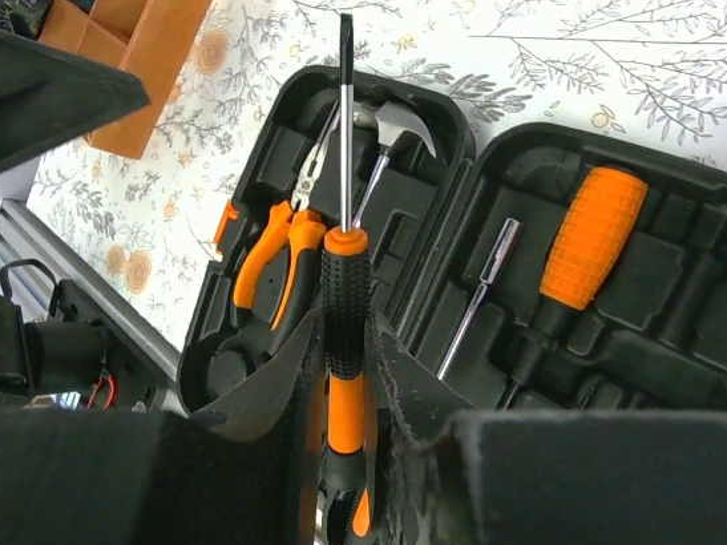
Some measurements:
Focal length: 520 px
**Looking at this photo, what's the depth of the surface at (488, 368)?
A. 6 inches
B. 10 inches**
B

**Which is closer to the camera if you compare the surface at (359, 318) and the surface at (455, 43)?
A. the surface at (455, 43)
B. the surface at (359, 318)**
B

**I need the depth offset of the surface at (589, 230) relative to the surface at (197, 448), please.
A. 5 inches
B. 7 inches
C. 11 inches
D. 16 inches**
B

**checking depth order, the surface at (336, 129) or the surface at (162, 189) nearer the camera?
A. the surface at (162, 189)
B. the surface at (336, 129)**
B

**How far does the surface at (455, 43) sit from the surface at (162, 189)?
A. 40 inches
B. 6 inches
C. 11 inches
D. 21 inches**
C

